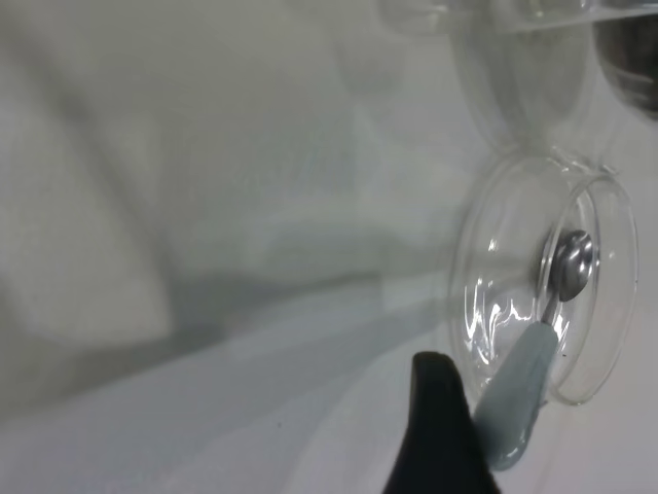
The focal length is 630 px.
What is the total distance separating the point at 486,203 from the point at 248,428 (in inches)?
4.18

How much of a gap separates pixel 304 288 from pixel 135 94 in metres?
0.058

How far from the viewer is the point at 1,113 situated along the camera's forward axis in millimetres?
95

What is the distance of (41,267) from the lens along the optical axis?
10.2 cm

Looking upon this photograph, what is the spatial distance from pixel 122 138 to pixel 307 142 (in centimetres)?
4.4

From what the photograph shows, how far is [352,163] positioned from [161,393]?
69mm

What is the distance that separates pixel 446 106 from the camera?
178 mm

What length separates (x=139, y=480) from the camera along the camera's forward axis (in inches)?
4.71

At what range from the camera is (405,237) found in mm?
171

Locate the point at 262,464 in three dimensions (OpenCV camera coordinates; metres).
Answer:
(-0.017, 0.047, 0.143)

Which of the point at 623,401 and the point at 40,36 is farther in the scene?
the point at 623,401

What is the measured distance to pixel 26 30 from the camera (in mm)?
96

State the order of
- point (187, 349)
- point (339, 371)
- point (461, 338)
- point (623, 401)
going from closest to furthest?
point (187, 349), point (339, 371), point (461, 338), point (623, 401)

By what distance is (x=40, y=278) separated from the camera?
102 mm

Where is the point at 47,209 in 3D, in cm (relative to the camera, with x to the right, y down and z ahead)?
(-4.6, -0.7, 10.1)

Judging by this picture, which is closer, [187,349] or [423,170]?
[187,349]

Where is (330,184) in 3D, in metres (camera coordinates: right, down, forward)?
(-0.001, -0.016, 0.148)

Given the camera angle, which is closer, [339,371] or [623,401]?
[339,371]

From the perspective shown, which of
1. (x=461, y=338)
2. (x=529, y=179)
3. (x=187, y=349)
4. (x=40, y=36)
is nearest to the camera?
(x=40, y=36)

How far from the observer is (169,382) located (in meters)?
0.122

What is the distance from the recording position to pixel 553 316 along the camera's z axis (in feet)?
0.804

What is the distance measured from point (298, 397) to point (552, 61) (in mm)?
149
